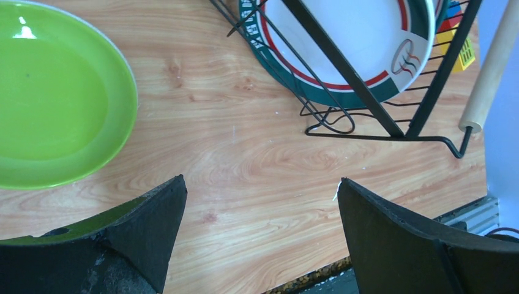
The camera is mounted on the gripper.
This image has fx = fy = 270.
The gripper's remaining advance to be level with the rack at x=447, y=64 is 184 mm.
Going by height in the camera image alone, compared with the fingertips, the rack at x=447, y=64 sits higher.
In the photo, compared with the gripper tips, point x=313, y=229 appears lower.
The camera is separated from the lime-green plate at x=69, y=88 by 238 mm.
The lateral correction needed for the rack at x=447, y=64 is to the right.
